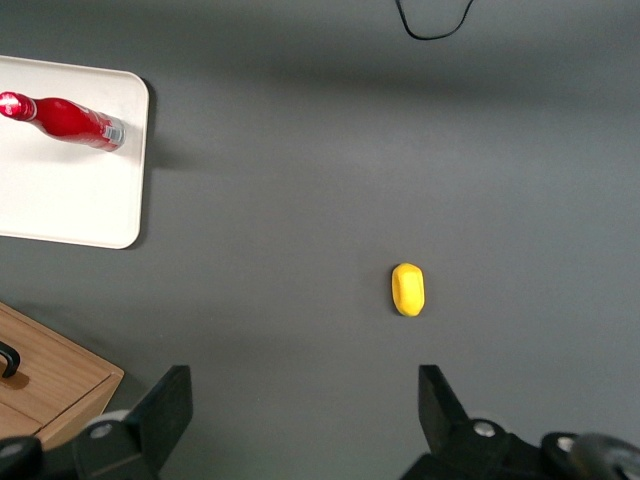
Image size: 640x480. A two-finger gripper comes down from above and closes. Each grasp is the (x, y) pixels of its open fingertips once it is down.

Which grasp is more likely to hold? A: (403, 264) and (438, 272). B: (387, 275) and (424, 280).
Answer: B

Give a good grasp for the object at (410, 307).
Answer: [[385, 288], [425, 287]]

